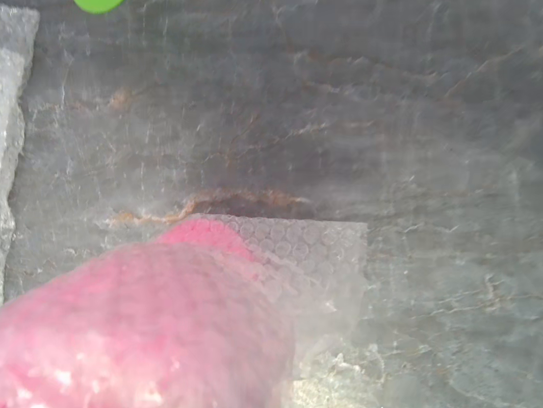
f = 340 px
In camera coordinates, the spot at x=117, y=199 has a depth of 29.3 cm.
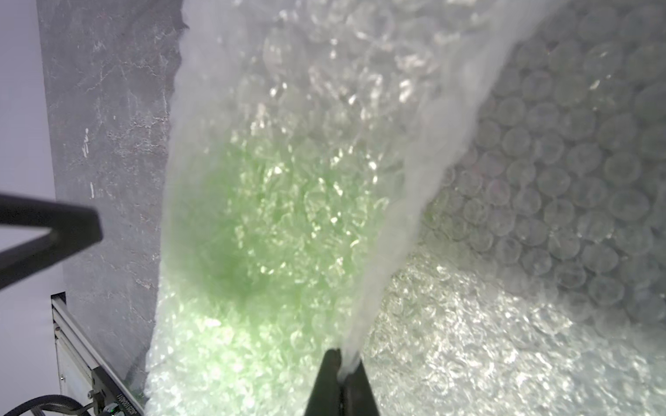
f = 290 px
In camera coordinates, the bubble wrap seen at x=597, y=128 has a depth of 9.7 cm.
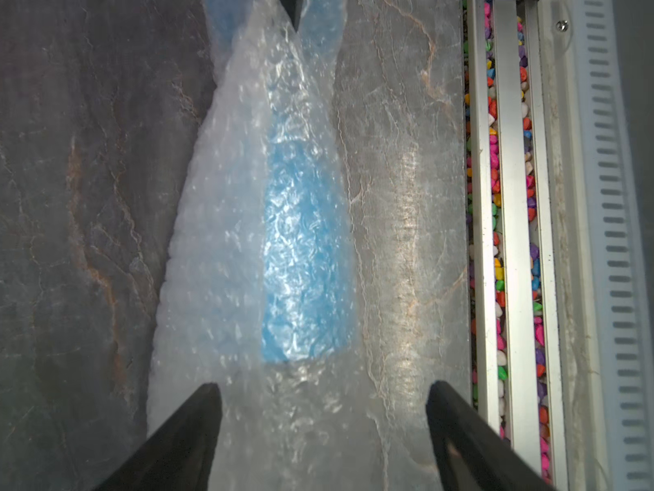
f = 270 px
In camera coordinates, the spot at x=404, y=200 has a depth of 21.2 cm.
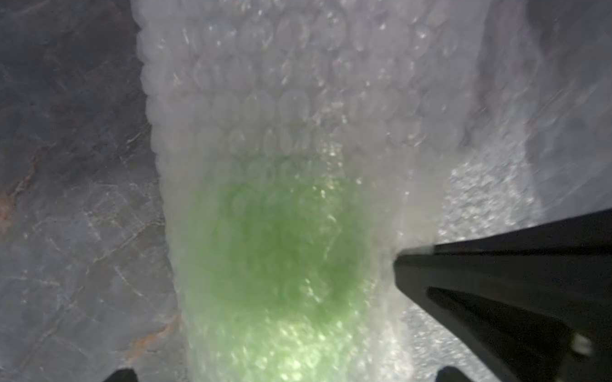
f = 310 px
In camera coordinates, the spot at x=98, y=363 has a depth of 16.3 cm.
